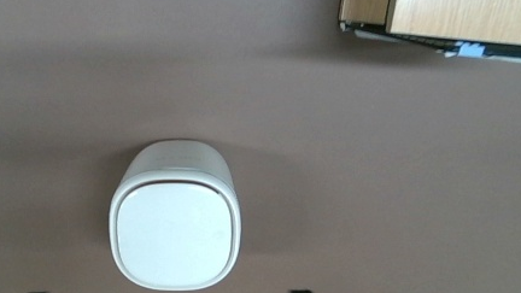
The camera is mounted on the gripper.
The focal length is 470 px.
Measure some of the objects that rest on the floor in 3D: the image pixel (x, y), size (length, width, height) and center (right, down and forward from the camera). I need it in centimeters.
white plastic container: [175, 221], [13.2, 12.9, 13.5], [-9.4, 6.7, 52.9] cm

